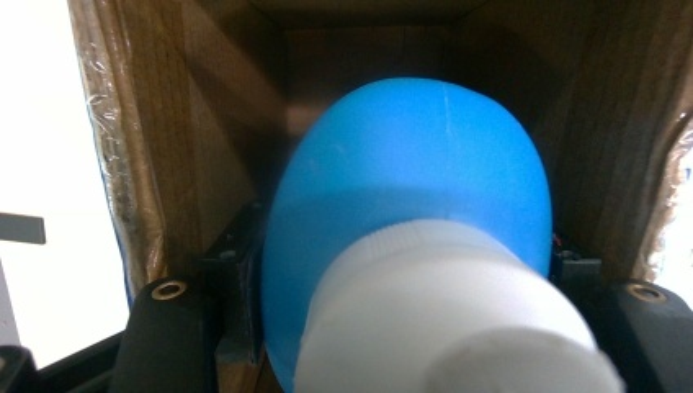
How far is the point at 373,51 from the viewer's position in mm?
207

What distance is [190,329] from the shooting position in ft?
0.206

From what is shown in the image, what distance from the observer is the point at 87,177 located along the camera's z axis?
0.235 metres

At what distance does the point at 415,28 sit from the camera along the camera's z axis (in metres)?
0.203

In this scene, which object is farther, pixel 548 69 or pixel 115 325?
pixel 115 325

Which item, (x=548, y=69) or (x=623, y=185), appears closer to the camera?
(x=623, y=185)

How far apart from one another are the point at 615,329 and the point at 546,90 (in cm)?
6.7

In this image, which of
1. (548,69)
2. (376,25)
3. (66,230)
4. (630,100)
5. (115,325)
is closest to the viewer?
(630,100)

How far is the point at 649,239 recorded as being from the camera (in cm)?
6.1

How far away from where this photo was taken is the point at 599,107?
0.262ft

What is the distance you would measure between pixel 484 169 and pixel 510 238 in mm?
16

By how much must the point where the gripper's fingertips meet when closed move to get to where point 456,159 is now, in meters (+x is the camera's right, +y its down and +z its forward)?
(0.012, -0.014, -0.041)

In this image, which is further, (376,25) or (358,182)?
(376,25)

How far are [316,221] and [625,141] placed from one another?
66 millimetres

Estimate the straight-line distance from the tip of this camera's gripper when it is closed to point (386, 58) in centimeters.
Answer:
13.0

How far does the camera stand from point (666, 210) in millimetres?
63

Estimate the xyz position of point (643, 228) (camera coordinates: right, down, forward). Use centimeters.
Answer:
(5.3, 0.6, 6.2)

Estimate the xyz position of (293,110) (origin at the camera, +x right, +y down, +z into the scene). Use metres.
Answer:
(-0.031, -0.052, 0.215)

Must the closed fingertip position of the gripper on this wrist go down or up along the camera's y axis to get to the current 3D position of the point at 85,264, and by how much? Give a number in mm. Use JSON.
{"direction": "down", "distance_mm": 42}

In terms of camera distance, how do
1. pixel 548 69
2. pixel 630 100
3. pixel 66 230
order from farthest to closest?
pixel 66 230, pixel 548 69, pixel 630 100

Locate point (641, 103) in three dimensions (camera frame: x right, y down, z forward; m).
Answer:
(0.058, -0.018, 0.068)

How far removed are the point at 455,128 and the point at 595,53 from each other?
4.1 centimetres

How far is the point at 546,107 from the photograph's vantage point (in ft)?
0.333

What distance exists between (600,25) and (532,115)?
33mm

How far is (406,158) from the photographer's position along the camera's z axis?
0.233 ft

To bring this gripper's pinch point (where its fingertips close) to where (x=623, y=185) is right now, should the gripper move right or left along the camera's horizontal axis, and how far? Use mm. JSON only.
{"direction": "right", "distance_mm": 48}

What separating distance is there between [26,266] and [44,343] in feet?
0.216
